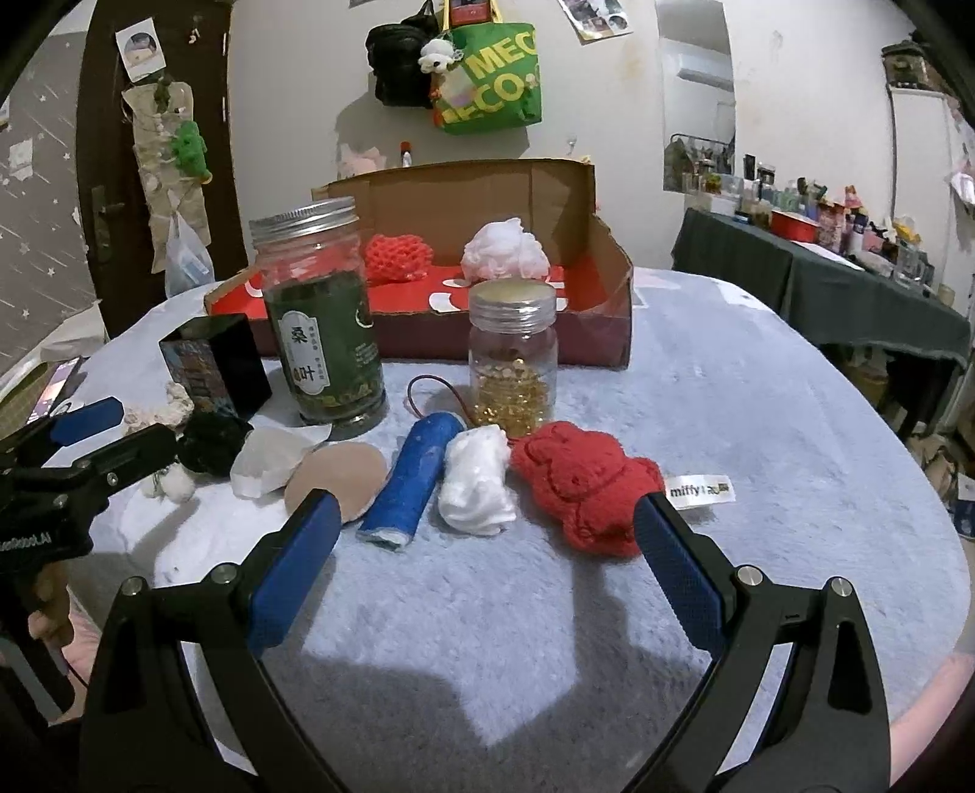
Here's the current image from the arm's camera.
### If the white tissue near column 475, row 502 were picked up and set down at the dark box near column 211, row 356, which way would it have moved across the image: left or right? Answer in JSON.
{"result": "left"}

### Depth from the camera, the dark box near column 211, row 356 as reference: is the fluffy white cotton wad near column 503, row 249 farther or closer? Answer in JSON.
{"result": "farther"}

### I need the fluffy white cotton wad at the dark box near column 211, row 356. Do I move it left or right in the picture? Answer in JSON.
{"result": "left"}

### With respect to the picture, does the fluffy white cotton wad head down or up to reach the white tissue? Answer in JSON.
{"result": "down"}

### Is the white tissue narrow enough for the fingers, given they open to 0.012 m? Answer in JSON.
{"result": false}

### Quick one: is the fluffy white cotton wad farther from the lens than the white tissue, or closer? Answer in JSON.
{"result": "farther"}

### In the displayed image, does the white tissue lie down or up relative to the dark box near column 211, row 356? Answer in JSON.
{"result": "down"}

